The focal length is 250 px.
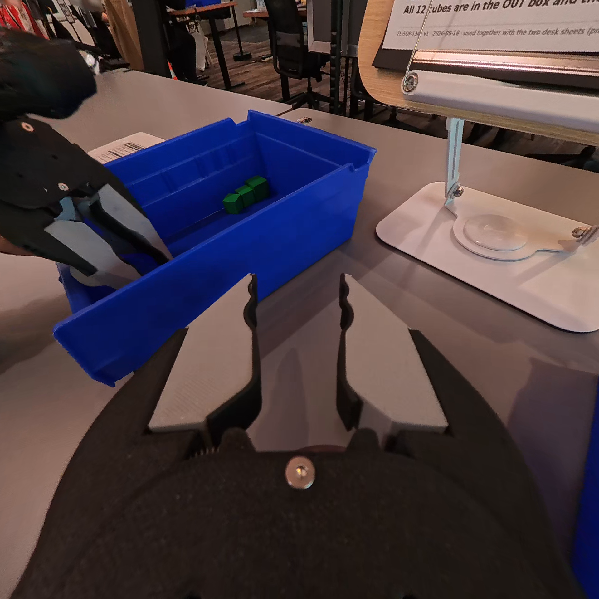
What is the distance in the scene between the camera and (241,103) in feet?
2.306

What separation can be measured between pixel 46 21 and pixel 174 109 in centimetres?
448.9

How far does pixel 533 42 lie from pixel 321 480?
259 mm

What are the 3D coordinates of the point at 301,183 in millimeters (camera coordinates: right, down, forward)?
(3, -156, 339)

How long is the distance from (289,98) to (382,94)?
3.566m

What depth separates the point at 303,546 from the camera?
41 mm

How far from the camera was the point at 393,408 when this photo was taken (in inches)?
2.59

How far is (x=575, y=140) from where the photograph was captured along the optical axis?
0.520 feet

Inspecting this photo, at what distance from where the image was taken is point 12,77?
11.9cm

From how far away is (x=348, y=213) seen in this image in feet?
0.892

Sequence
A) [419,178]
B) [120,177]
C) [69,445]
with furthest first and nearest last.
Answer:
[419,178]
[120,177]
[69,445]

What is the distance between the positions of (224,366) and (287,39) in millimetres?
3086

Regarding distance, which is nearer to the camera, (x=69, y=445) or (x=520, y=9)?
(x=520, y=9)

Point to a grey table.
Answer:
(377, 268)

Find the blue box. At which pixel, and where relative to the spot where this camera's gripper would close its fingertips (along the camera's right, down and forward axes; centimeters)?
[259,253], offset (-3.4, -2.5, 6.2)

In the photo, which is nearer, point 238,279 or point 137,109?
point 238,279

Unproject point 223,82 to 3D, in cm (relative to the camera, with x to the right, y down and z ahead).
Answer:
(-116.3, -331.7, 384.8)

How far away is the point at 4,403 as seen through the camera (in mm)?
223

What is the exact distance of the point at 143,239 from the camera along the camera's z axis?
0.237m
